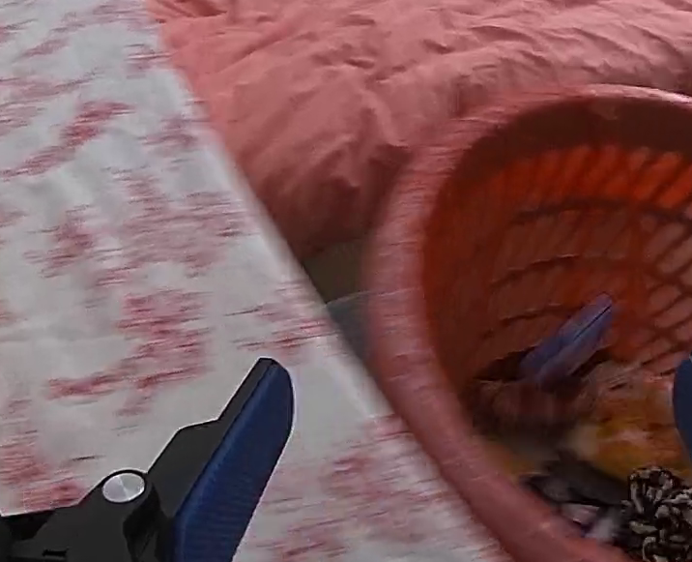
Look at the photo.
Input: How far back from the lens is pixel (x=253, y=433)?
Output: The camera is 0.091 metres from pixel (x=253, y=433).
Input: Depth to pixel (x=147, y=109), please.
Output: 0.267 metres or so.
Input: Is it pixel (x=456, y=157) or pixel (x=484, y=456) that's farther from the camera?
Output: Pixel (x=456, y=157).
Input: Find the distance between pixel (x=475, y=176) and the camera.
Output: Estimated at 0.280 metres.
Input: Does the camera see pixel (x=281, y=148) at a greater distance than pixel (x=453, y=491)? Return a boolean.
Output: true
